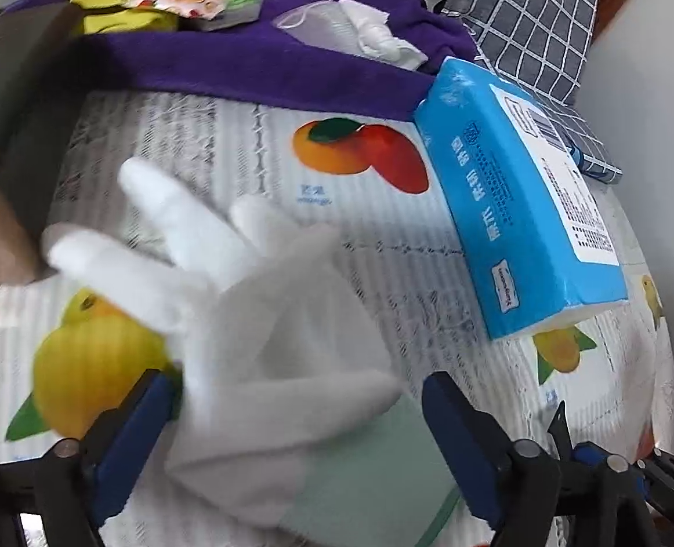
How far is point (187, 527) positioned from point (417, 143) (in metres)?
0.235

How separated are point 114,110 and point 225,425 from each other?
16.5 cm

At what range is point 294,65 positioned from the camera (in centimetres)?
16.7

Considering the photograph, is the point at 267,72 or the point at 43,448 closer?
the point at 43,448

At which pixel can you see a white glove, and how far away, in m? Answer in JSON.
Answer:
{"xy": [279, 339], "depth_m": 0.118}

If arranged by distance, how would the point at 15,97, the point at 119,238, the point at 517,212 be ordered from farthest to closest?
1. the point at 517,212
2. the point at 119,238
3. the point at 15,97

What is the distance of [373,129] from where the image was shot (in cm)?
20.6

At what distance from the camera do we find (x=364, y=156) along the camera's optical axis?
193 millimetres

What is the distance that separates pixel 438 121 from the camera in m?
0.198

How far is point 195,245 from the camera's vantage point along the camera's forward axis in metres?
0.120

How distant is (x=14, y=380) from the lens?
85 mm

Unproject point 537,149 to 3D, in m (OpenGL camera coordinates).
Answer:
(0.109, 0.066, -0.162)

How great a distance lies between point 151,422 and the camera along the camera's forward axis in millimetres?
83

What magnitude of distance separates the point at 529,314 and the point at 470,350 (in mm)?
35

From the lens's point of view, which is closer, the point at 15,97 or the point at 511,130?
the point at 15,97

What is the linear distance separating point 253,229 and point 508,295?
0.119 meters

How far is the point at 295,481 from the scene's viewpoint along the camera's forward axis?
0.336 feet

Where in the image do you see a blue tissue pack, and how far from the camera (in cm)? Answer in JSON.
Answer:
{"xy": [523, 225], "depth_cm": 14.5}

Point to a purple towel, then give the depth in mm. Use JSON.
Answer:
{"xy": [274, 57], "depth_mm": 161}

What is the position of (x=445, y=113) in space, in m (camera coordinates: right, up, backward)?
(0.066, 0.094, -0.190)
